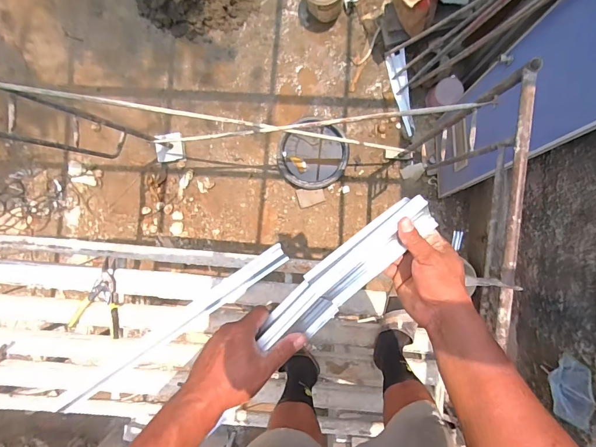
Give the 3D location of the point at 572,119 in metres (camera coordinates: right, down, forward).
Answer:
(1.193, -0.454, 1.456)

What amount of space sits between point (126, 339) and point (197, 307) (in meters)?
0.231

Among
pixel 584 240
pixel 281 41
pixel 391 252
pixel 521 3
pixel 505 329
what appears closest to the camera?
pixel 391 252

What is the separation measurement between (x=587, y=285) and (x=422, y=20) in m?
1.747

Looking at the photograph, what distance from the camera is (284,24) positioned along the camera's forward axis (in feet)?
8.248

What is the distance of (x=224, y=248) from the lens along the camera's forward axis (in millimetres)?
2793

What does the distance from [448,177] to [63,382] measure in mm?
2304

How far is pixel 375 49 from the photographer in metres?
2.506

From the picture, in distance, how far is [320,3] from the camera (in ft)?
8.015

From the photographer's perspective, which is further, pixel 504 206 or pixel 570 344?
pixel 570 344

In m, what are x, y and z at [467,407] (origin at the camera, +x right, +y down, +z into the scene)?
(0.167, 0.181, 0.337)

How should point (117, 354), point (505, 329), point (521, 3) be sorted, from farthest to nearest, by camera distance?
point (521, 3), point (117, 354), point (505, 329)

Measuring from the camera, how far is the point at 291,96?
2.608 m

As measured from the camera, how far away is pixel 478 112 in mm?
1252

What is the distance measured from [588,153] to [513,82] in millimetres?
671

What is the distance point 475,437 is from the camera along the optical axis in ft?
1.060

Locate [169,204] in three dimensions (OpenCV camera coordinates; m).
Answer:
(-0.950, -0.141, 2.766)

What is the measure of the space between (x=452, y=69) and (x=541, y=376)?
185.7 cm

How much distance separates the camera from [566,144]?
4.970 feet

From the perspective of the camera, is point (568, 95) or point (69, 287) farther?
point (568, 95)

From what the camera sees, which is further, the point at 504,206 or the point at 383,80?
the point at 383,80

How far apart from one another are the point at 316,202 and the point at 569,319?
169.7 centimetres

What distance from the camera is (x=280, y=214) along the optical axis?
2.709m
